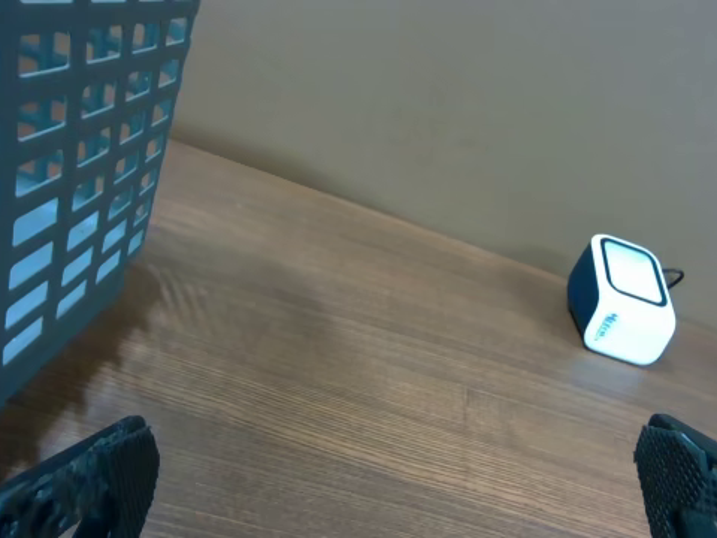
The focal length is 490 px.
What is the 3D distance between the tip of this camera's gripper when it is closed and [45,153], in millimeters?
187

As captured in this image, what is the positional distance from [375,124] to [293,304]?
0.904 feet

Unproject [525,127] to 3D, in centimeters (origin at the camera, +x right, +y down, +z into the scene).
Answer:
(19.7, -16.7, 55.7)

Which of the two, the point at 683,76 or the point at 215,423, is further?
the point at 683,76

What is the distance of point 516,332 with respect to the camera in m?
0.48

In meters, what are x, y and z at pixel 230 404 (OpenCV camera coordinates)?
(-0.080, 0.086, 0.314)

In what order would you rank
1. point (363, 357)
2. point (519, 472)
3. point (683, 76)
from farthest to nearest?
point (683, 76)
point (363, 357)
point (519, 472)

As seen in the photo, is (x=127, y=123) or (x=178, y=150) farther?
(x=178, y=150)

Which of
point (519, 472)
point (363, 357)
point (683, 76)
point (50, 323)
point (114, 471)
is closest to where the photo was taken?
point (114, 471)

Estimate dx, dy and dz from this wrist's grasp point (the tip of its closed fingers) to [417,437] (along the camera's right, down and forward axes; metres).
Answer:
(0.034, 0.082, 0.237)

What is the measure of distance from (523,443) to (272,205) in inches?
14.44

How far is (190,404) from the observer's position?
0.31 meters

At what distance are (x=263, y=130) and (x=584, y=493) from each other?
0.52 metres

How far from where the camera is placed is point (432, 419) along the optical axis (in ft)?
1.15

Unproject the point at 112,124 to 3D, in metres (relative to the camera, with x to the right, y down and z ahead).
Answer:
(-0.118, -0.070, 0.245)

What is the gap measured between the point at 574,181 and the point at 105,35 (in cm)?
51.9

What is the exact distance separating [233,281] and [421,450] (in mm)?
211

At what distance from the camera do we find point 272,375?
344 mm

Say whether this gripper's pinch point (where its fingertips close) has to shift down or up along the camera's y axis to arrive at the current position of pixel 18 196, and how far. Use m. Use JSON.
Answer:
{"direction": "up", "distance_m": 0.062}

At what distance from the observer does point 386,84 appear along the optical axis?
1.847 ft

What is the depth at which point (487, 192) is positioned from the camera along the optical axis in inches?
23.73

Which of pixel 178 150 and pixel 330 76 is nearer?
pixel 330 76

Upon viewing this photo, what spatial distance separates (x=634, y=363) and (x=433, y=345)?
24.2 cm

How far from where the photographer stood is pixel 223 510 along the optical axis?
256 mm

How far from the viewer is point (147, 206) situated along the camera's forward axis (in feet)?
1.09

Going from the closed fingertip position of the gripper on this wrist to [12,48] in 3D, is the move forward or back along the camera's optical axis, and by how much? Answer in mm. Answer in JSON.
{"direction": "forward", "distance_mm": 69}

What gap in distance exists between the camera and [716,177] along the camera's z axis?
1.770ft
